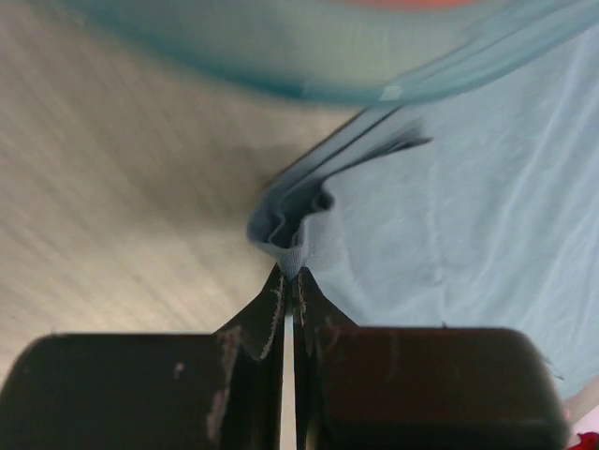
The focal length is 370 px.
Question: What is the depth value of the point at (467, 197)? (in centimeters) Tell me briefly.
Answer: From the viewpoint of this photo, the point at (467, 197) is 22.1cm away.

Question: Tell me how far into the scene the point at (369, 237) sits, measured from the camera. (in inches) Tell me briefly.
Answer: The point at (369, 237) has a depth from the camera of 7.9in.

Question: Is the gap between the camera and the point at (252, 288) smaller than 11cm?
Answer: No

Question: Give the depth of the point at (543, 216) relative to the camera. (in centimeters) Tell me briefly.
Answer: Seen from the camera, the point at (543, 216) lies at a depth of 27.1cm.

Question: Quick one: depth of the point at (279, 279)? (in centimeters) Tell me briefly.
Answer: The depth of the point at (279, 279) is 12.3cm.

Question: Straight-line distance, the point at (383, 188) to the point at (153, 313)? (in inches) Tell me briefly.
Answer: The distance separating the point at (383, 188) and the point at (153, 313) is roughly 4.9in.

